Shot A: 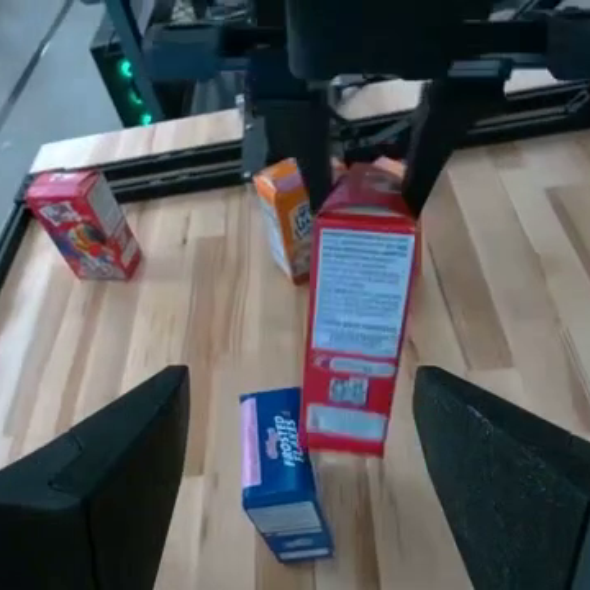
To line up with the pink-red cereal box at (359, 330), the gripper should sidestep right.
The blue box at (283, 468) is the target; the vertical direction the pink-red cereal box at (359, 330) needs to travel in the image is down.
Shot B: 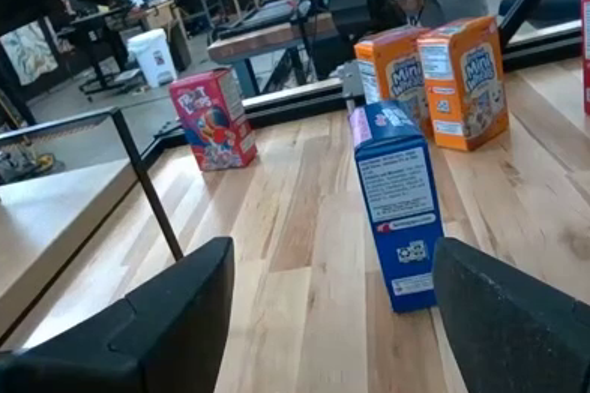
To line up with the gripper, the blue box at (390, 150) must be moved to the left in this image.
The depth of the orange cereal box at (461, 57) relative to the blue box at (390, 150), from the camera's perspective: farther.
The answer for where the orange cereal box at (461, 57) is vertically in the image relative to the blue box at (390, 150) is up.
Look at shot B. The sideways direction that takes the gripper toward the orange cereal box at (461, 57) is right.
